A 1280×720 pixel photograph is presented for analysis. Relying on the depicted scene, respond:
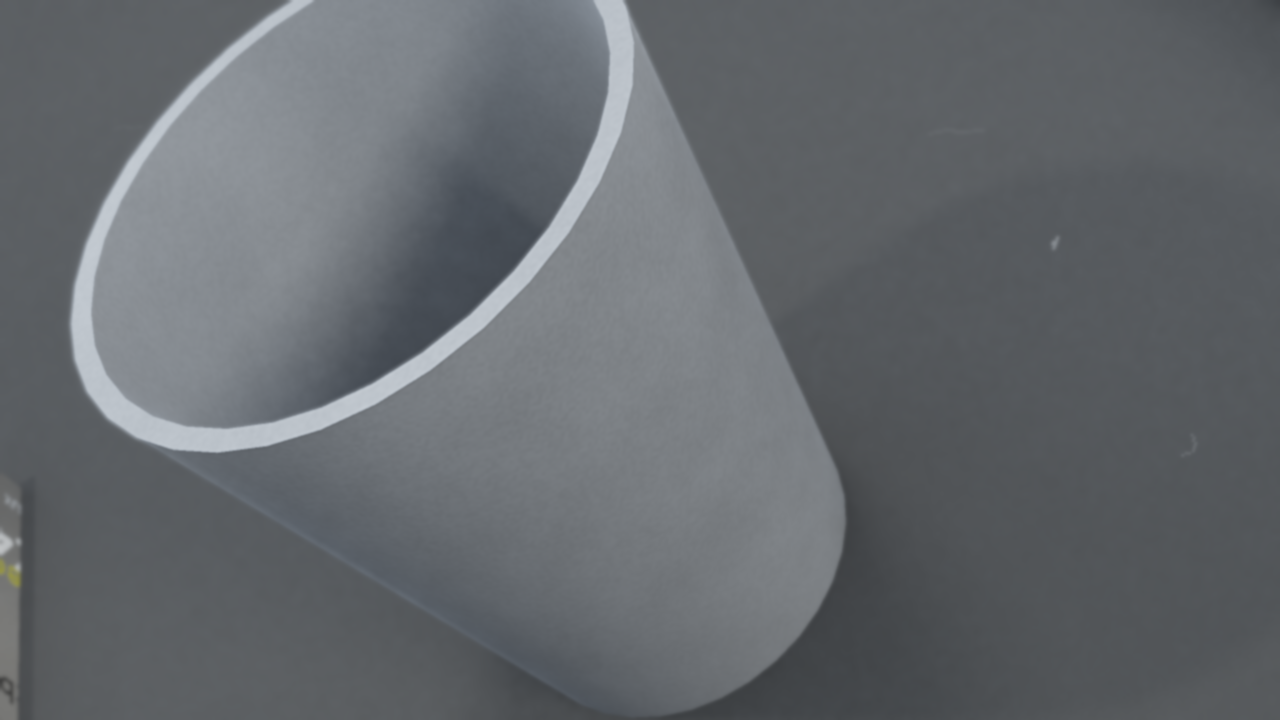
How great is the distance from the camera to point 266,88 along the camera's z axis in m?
0.252

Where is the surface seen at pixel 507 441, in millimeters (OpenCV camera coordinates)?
(-15, 9, 207)

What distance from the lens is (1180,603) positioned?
24.2 centimetres

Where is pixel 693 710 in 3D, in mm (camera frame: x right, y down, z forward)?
(8, 51, 268)

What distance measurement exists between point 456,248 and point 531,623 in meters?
0.062

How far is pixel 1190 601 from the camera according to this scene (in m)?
0.242

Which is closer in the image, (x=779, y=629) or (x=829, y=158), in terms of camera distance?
(x=779, y=629)

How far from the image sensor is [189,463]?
21.1 centimetres

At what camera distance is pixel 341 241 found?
266mm

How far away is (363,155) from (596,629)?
75 mm

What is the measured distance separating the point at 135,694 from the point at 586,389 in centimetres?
15.2

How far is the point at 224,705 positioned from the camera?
0.313m

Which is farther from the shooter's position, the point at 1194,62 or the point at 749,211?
the point at 749,211

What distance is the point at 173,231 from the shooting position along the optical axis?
0.247 m

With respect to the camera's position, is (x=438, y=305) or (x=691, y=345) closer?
(x=691, y=345)

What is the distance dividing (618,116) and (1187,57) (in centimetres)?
13.1

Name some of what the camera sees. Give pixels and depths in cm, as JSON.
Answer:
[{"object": "cup", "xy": [542, 424], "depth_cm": 20.8}]

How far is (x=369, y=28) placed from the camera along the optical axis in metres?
0.251
